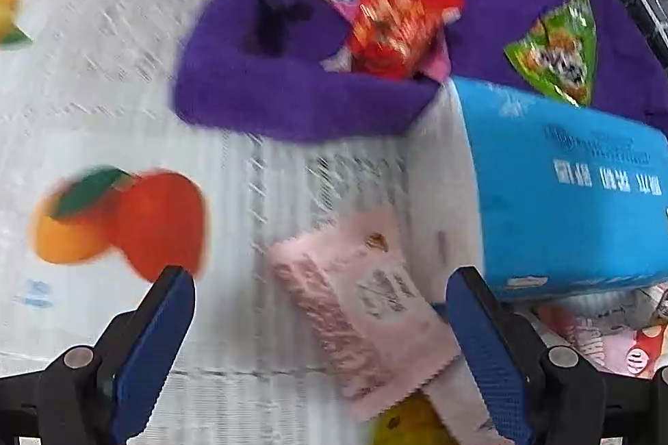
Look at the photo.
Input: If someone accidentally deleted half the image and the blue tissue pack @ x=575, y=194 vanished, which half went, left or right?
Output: Right.
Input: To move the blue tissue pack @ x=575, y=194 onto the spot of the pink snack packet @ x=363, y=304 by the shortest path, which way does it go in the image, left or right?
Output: Left.
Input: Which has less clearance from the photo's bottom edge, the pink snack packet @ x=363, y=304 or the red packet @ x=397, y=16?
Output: The pink snack packet.
